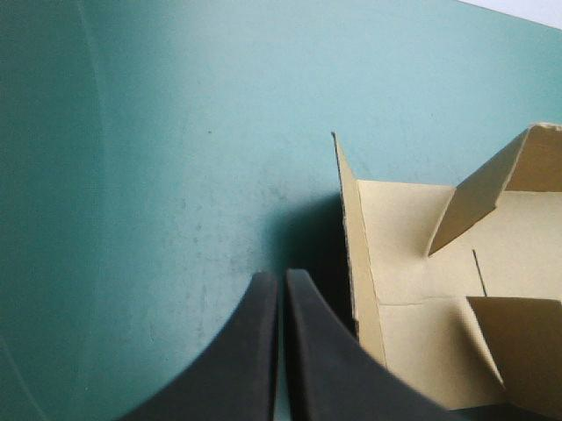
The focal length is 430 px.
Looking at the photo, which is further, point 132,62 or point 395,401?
point 132,62

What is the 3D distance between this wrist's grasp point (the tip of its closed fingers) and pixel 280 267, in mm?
211

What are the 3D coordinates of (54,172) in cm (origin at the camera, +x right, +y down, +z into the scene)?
(-15.7, -1.2, 30.8)

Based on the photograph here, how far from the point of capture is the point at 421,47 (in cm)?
49.1

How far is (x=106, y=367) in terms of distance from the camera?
0.27 metres

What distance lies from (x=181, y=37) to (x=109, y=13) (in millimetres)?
62

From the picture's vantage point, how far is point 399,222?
0.37 metres

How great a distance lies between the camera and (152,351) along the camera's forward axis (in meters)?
0.28

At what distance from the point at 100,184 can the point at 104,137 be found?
0.04 metres

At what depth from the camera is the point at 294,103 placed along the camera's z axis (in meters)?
0.40

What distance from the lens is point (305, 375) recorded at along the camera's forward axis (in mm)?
71

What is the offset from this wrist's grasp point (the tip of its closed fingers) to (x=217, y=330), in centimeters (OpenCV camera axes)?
(-4.3, 6.5, 17.7)

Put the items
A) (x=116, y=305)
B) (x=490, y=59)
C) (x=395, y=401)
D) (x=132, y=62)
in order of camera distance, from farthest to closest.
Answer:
(x=490, y=59) → (x=132, y=62) → (x=116, y=305) → (x=395, y=401)

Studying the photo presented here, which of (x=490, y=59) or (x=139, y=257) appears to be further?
(x=490, y=59)

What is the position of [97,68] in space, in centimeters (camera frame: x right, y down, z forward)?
(-14.5, -9.7, 35.3)

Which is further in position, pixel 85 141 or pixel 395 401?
pixel 85 141

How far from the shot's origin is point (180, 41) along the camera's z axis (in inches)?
15.36

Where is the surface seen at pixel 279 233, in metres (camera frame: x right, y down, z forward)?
(0.002, 0.035, 0.341)

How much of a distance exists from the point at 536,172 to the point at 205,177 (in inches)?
11.34

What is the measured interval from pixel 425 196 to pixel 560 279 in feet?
0.45

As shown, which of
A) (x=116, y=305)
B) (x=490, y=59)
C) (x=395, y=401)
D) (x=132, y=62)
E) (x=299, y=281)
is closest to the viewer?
(x=395, y=401)

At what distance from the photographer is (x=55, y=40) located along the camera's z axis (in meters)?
0.35

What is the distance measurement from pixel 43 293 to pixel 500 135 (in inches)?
17.64

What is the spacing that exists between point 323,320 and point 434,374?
0.28 meters

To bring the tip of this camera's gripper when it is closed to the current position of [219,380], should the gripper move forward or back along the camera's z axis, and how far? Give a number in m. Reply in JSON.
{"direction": "back", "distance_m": 0.051}

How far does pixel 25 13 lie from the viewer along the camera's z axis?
0.35 meters

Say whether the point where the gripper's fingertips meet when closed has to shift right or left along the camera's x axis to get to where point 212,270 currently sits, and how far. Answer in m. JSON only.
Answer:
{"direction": "left", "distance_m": 0.049}
